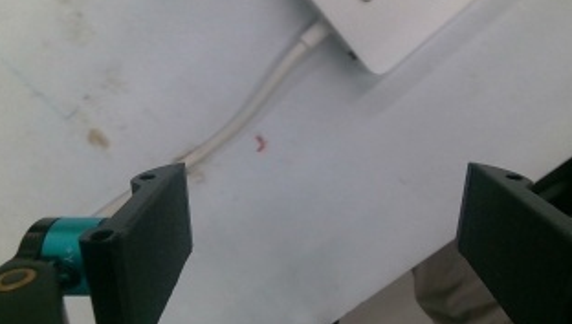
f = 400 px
1. What's the camera-distance offset of point (x=228, y=319) beyond point (x=215, y=74) in mm?
50 millimeters
2. Which sits closer to the camera, point (x=171, y=218) or point (x=121, y=6), in this frame?
point (x=171, y=218)
3. camera to point (x=400, y=79) distance pls
(in mm)
260 millimeters
